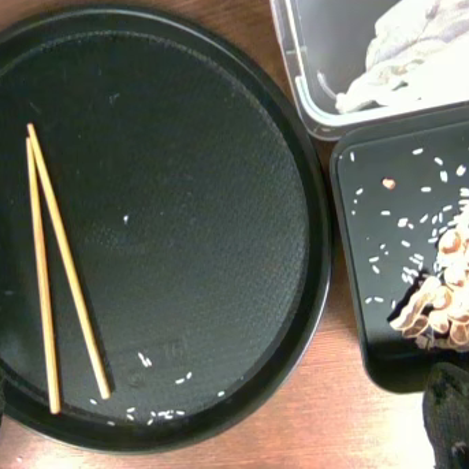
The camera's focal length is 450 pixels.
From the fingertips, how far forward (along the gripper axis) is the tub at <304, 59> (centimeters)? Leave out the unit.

27.7

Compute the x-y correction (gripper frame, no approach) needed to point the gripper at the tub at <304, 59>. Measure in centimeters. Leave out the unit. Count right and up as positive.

(6.7, 4.4)

